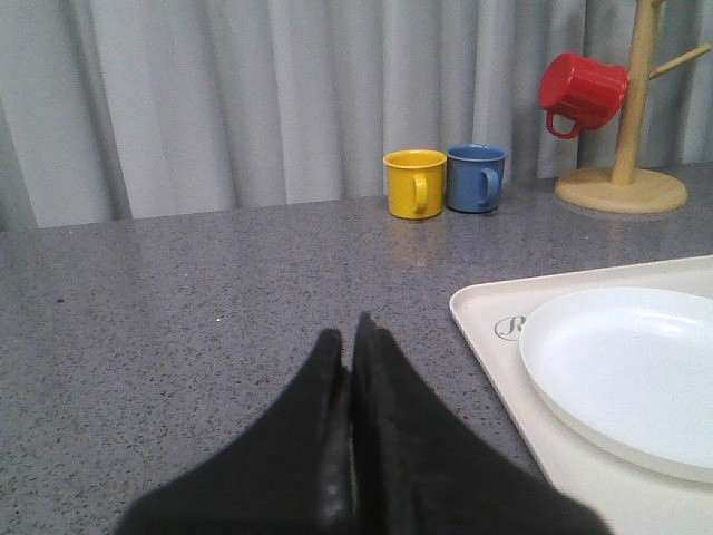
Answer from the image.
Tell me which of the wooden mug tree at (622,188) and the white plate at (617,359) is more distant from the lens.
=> the wooden mug tree
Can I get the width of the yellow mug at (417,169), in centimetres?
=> 6.5 centimetres
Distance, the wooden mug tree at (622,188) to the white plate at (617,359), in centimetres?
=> 36.2 centimetres
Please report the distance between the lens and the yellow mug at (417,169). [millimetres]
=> 626 millimetres
